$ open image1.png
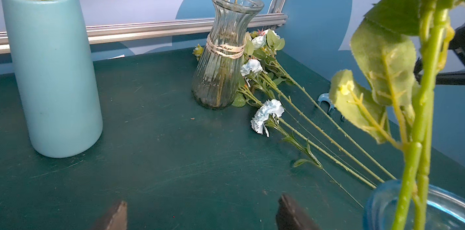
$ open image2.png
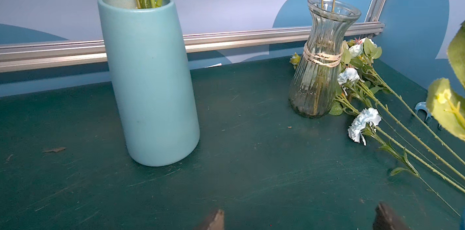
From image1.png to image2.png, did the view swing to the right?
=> no
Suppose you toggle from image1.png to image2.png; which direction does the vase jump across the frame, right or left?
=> right
